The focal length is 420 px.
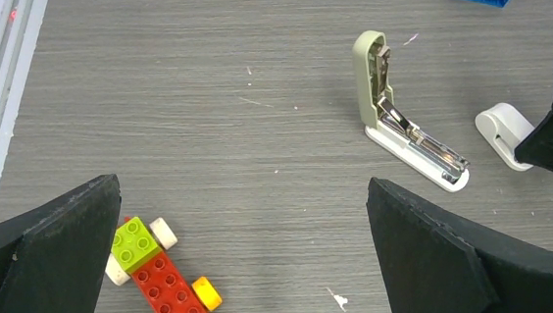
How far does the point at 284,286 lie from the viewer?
14.53 inches

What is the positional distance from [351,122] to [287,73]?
0.086m

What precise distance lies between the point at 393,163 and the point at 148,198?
236 mm

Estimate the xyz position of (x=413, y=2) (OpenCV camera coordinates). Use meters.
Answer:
(0.159, -0.180, 0.494)

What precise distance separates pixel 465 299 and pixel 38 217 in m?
0.097

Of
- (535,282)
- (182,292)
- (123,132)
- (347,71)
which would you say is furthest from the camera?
(347,71)

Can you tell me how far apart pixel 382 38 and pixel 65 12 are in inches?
14.49

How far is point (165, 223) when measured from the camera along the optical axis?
0.386 m

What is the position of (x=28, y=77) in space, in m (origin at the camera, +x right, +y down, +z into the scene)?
(-0.271, -0.086, 0.440)

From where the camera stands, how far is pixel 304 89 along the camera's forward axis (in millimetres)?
443

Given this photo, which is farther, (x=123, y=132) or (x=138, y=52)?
(x=138, y=52)

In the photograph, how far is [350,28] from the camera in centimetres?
47.6

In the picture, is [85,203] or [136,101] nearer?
[85,203]

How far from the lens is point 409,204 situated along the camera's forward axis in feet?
0.383

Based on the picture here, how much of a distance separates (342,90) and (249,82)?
0.321 ft

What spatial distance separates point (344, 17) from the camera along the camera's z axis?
482mm

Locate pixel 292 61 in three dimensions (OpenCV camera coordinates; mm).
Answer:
(17, -103, 457)

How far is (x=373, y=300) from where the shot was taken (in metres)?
0.367

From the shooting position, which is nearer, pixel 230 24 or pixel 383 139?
pixel 383 139

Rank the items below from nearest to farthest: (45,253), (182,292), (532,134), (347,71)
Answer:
1. (45,253)
2. (182,292)
3. (532,134)
4. (347,71)

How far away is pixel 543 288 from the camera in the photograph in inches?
2.55

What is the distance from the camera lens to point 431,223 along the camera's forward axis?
10.3cm

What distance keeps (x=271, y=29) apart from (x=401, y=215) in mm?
388
